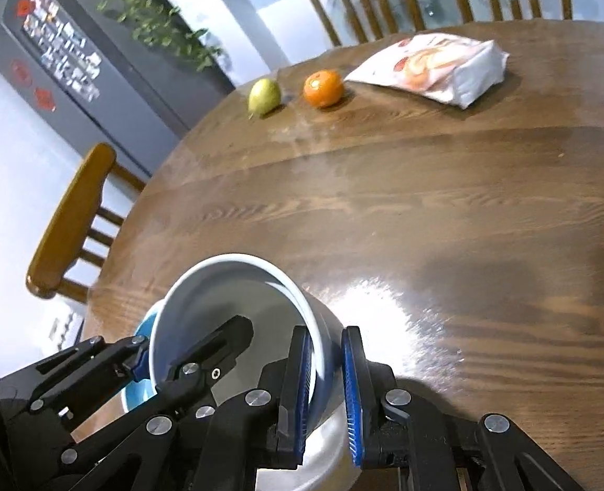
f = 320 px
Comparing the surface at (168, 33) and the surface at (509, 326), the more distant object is the surface at (168, 33).
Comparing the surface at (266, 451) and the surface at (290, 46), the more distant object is the surface at (290, 46).
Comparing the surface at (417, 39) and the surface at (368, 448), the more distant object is the surface at (417, 39).
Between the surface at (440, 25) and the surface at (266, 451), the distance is 149.2 centimeters.
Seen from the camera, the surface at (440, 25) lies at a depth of 103.5 centimeters.
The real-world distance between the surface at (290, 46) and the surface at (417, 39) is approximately 117.5 centimeters.
